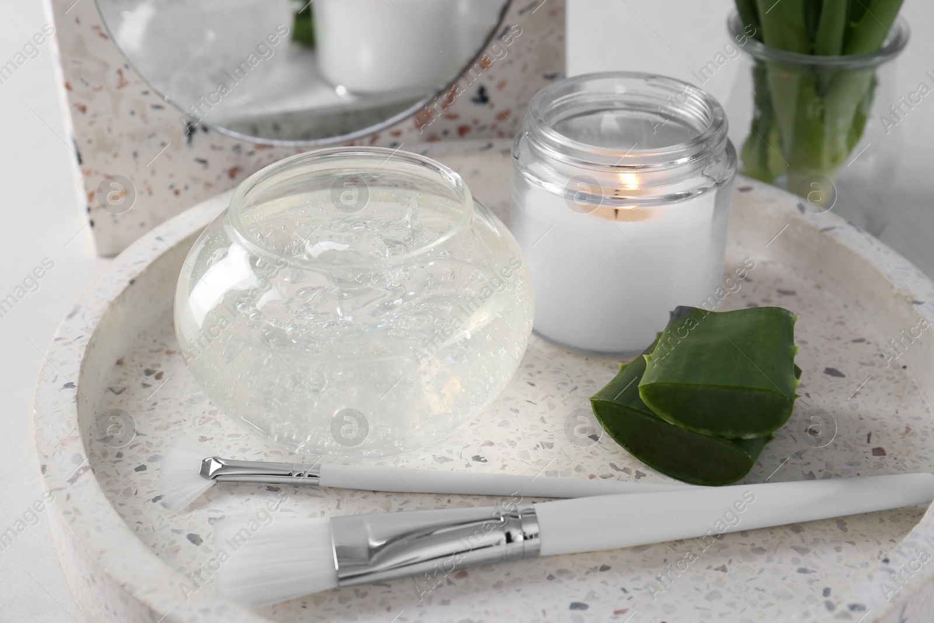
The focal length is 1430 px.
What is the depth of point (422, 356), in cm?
37.5
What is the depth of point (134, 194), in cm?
53.8
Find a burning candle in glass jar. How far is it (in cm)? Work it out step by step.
Position in the image: (621, 206)
Edge pixels: (602, 352), (638, 75)
Size in the image = sqrt((638 - 602)**2 + (352 - 75)**2) = 279 px
True size ~ 8.5 cm
Distance = focal length * true size / size in the image = 1430 * 8.5 / 279 = 43.6 cm
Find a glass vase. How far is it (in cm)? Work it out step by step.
Position in the image: (821, 123)
Edge pixels: (728, 26), (890, 187)
Size in the image = sqrt((890 - 728)**2 + (187 - 26)**2) = 228 px
True size ~ 8.4 cm
Distance = focal length * true size / size in the image = 1430 * 8.4 / 228 = 52.7 cm
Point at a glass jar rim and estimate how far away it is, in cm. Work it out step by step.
Position in the image: (350, 155)
Edge pixels: (229, 205), (470, 192)
Size in the image = sqrt((470 - 229)**2 + (205 - 192)**2) = 241 px
True size ~ 7.0 cm
Distance = focal length * true size / size in the image = 1430 * 7.0 / 241 = 41.5 cm
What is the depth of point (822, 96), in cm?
51.4
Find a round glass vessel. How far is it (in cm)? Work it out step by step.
Position in the image: (354, 305)
Edge pixels: (175, 310), (530, 296)
Size in the image = sqrt((530 - 175)**2 + (310 - 296)**2) = 355 px
True size ~ 9.7 cm
Distance = focal length * true size / size in the image = 1430 * 9.7 / 355 = 39.1 cm
